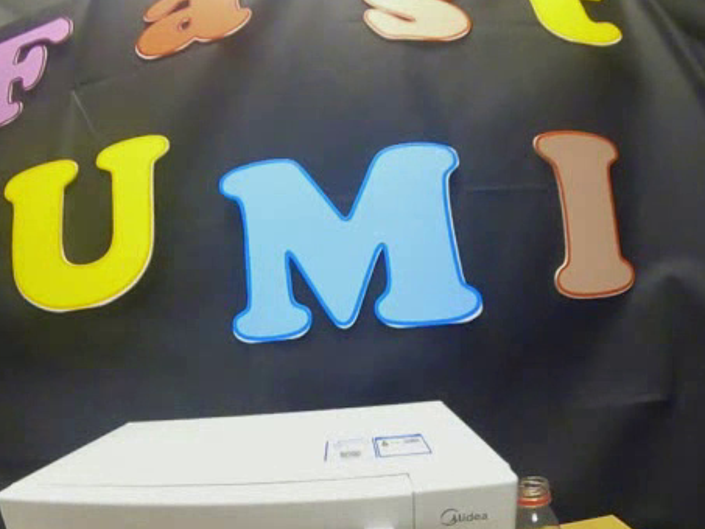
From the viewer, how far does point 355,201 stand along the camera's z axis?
2.385 ft

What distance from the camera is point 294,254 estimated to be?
719mm

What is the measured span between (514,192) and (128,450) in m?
0.624

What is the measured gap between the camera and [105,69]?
0.826 m

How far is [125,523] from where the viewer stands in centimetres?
27.4

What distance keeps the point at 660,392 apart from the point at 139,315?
788 mm

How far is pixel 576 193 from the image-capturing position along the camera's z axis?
0.707m

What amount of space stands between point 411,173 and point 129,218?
42.8 centimetres

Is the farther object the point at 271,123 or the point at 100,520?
the point at 271,123

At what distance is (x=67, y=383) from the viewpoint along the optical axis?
2.272ft

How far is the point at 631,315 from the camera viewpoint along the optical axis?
66.6 cm

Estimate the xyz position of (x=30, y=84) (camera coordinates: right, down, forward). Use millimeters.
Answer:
(-613, -476, 830)

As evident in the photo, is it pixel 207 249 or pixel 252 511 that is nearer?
pixel 252 511

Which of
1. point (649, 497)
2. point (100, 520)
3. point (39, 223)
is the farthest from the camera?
point (39, 223)

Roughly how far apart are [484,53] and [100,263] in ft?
2.382

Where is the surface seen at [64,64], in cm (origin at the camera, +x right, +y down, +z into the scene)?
(-53.8, -51.0, 83.6)

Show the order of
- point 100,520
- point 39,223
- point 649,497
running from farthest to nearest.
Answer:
point 39,223 > point 649,497 > point 100,520

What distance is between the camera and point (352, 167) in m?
0.739

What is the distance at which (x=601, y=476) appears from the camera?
0.620 m

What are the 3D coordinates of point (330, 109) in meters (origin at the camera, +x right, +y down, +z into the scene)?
(-0.028, -0.280, 0.764)

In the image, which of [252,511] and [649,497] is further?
[649,497]

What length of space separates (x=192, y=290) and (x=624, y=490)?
0.732 metres

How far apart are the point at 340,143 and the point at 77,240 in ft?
1.453
